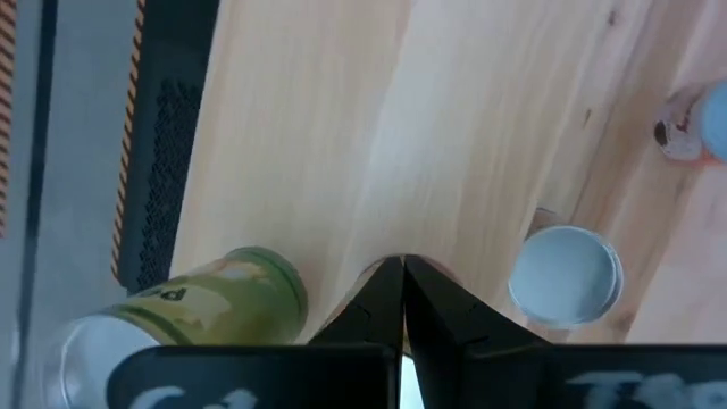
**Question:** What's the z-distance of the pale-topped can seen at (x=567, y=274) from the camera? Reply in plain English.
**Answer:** Looks like 22.9 cm.

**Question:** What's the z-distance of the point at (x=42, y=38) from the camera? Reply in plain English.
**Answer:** Looks like 137.1 cm.

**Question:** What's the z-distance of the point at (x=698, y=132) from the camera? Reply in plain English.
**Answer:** Looks like 24.2 cm.

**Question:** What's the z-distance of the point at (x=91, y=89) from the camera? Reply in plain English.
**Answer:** Looks like 135.7 cm.

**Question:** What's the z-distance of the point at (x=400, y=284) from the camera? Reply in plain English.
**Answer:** Looks like 8.4 cm.

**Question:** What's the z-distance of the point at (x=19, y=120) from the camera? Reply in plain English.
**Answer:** Looks like 144.4 cm.

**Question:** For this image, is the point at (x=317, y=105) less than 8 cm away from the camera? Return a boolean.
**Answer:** false

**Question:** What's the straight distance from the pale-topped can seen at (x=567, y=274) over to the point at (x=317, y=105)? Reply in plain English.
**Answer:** roughly 18.3 cm

